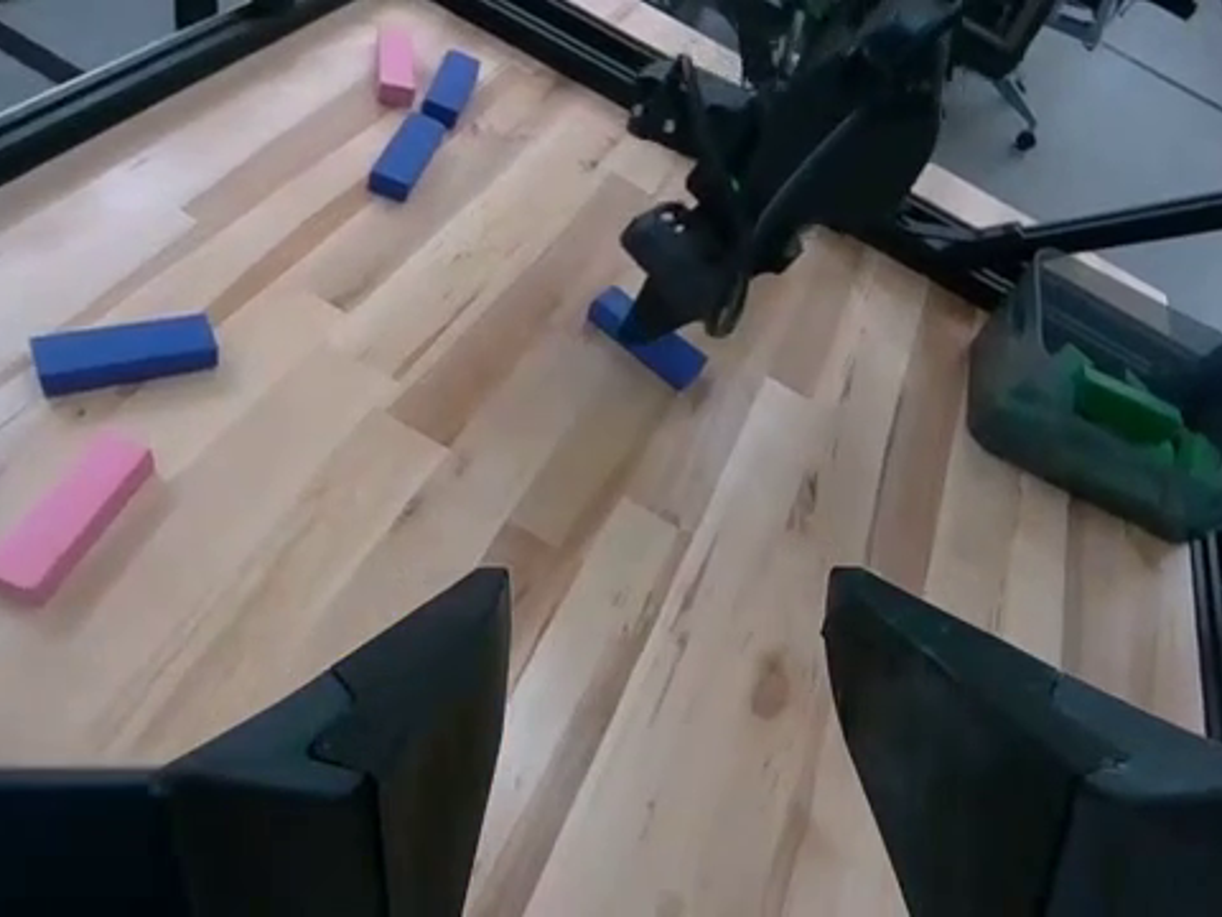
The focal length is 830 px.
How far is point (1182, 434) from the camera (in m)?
0.573
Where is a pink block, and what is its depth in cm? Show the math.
Pixel: (31, 559)
Endpoints: (3, 590), (140, 447)
Apparent size = sqrt((140 - 3)**2 + (590 - 447)**2) = 198 px
Physical size ~ 7.6 cm
Distance = focal length * physical size / apparent size = 830 * 7.6 / 198 = 31.9 cm
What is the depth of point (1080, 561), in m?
0.524
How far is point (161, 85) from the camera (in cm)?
49.9
